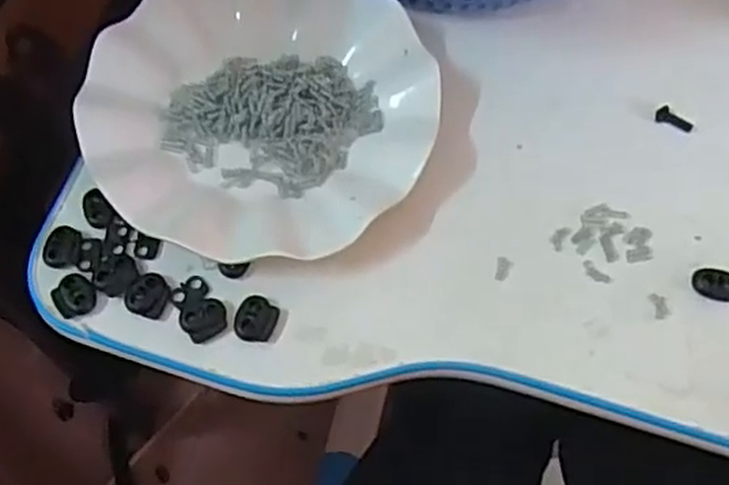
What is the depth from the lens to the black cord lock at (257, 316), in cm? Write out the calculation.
Edge pixels: (257, 295), (257, 342)
Real size across the view ≈ 2.2 cm
Size in the image = 342 - 295 = 47 px
Focal length ≈ 770 px
Depth = focal length * real size / size in the image = 770 * 2.2 / 47 = 36.0 cm
